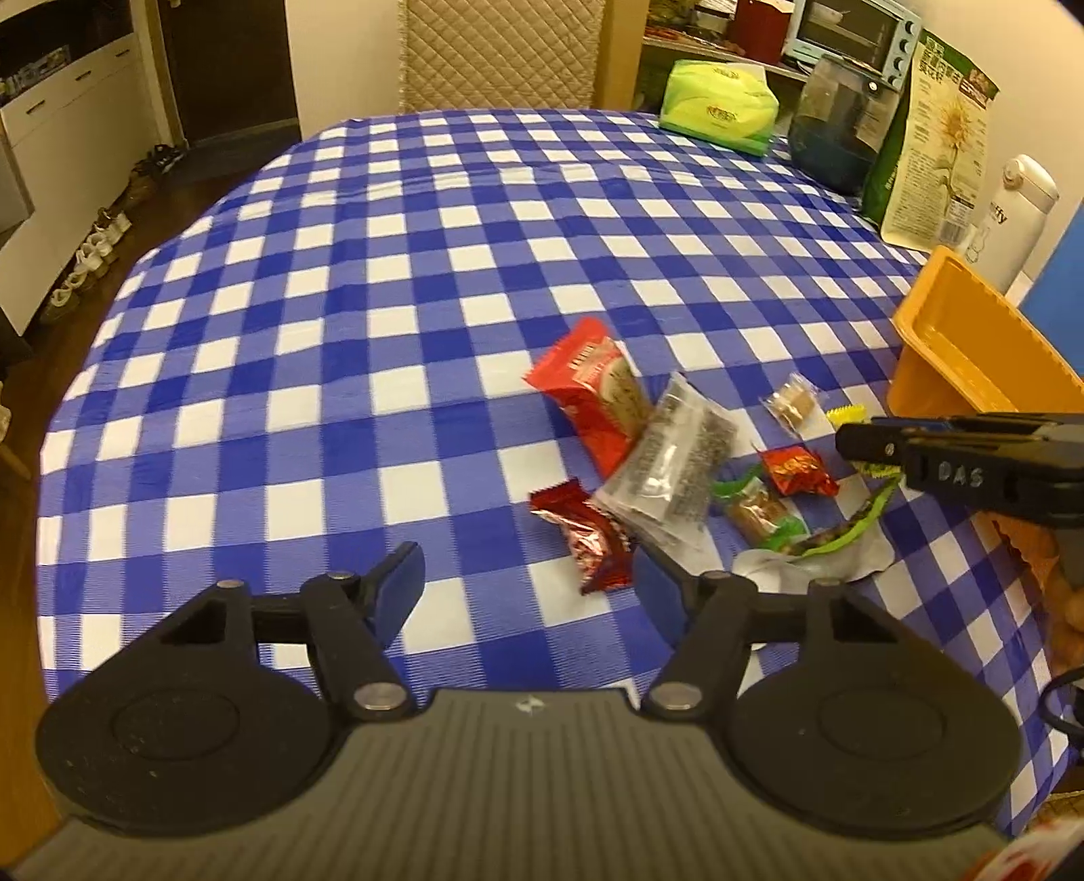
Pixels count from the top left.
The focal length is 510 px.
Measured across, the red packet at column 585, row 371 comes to 0.035 metres.
